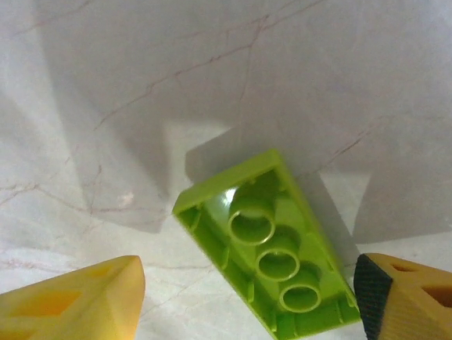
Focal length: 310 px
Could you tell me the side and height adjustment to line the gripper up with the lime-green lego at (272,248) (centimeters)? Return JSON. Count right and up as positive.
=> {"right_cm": 0.6, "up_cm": 0.9}
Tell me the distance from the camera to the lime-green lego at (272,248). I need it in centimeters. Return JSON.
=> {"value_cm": 8.8}
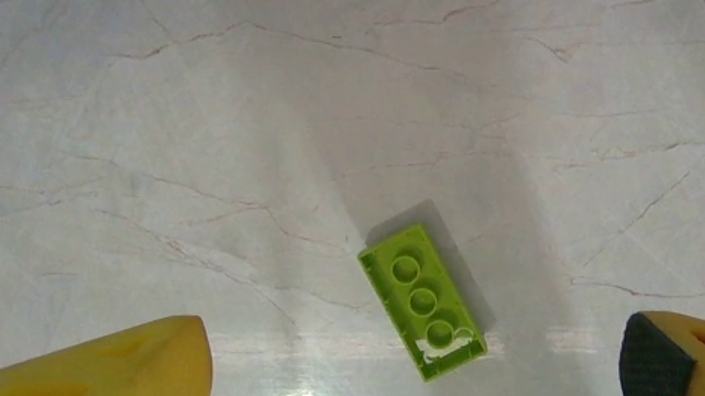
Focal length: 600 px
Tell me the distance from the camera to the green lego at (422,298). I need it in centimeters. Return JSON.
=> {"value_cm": 26.5}
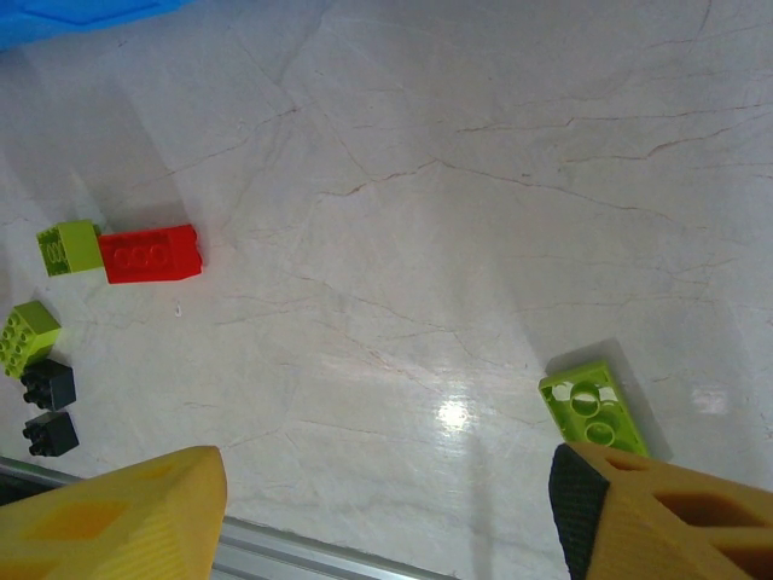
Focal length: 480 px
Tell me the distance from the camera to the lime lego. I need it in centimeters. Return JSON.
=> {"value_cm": 22.0}
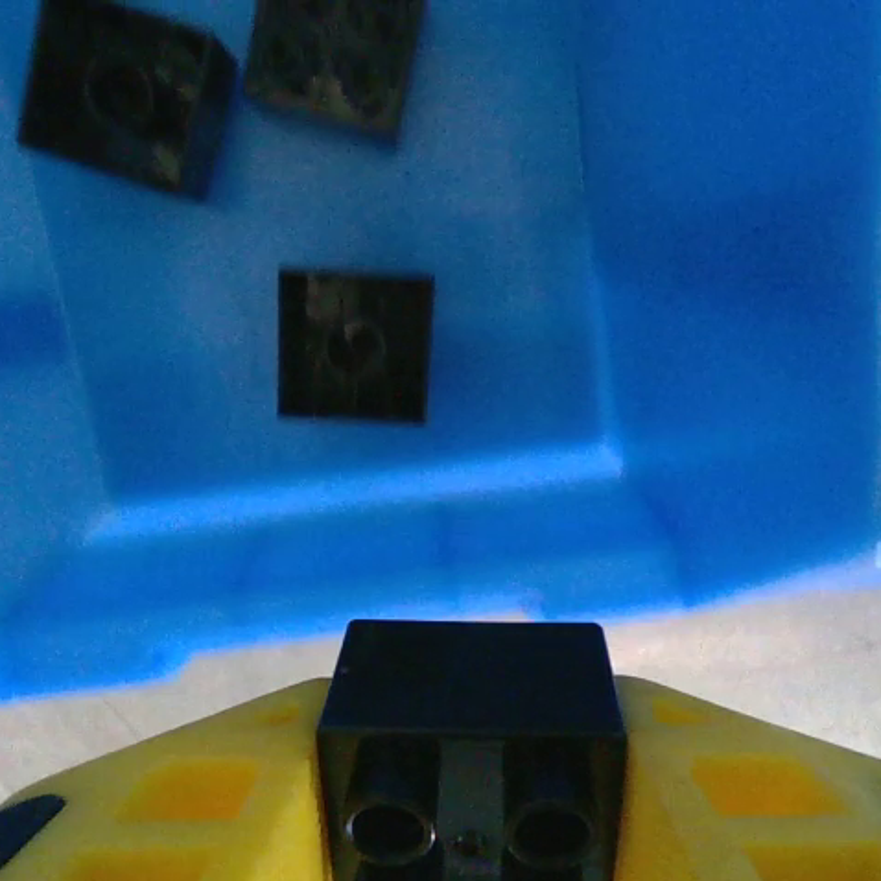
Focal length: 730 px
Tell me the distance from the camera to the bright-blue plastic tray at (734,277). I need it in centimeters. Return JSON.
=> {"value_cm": 10.4}
